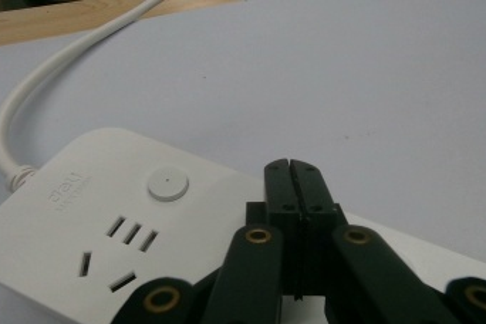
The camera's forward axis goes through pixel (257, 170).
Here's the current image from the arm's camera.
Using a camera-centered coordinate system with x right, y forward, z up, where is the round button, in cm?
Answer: [-3.2, 11.1, -0.6]
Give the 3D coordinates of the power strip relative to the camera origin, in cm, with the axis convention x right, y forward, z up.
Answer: [-5.3, 10.3, -1.6]
